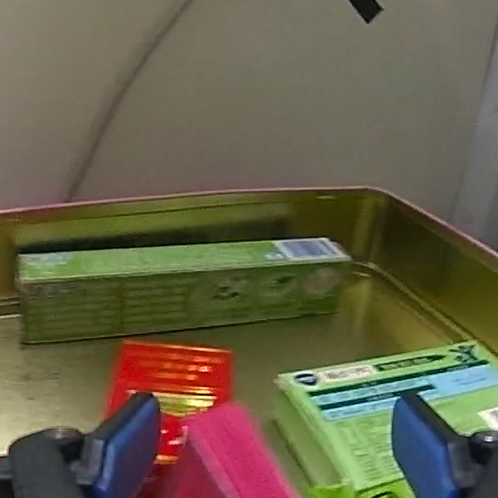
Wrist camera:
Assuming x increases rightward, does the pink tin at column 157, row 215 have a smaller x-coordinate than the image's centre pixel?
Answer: yes
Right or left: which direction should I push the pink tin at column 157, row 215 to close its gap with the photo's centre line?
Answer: right
